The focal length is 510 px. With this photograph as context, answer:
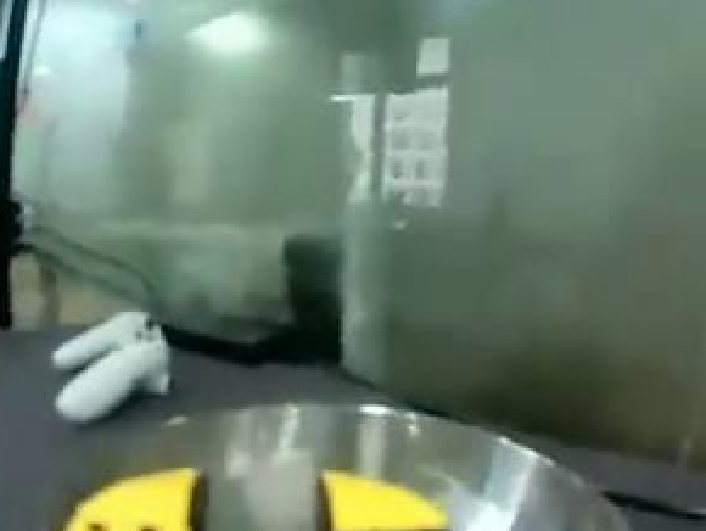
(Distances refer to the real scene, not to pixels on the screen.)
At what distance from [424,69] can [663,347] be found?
363 mm

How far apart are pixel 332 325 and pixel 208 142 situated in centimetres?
36.4

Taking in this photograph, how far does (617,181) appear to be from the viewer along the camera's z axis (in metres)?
0.401

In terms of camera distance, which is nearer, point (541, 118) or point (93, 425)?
point (93, 425)

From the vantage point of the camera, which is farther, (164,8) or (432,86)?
(164,8)

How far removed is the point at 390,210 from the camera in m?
0.574

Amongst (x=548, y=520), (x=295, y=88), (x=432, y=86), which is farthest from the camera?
(x=295, y=88)

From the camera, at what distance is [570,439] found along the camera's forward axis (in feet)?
1.461

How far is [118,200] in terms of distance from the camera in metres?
1.011

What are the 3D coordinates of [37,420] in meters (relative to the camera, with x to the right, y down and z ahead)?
(-0.255, 0.134, 0.353)

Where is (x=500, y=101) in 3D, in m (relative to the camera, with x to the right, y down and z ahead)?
(0.147, -0.155, 0.467)

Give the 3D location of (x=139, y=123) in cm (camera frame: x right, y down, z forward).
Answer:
(-41.6, -28.4, 92.6)

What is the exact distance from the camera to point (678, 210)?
366 millimetres

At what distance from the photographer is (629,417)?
0.404 meters

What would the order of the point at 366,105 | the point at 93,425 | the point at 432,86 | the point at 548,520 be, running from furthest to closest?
the point at 366,105 > the point at 432,86 > the point at 93,425 > the point at 548,520

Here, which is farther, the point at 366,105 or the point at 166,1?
the point at 166,1

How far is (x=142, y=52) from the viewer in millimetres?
910

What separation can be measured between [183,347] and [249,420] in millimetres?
397

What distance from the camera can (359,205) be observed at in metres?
0.603

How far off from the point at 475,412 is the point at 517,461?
0.315 m

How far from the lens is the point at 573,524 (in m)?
0.171

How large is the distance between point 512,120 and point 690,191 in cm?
18.3

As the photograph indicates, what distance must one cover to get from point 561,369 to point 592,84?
0.846 feet
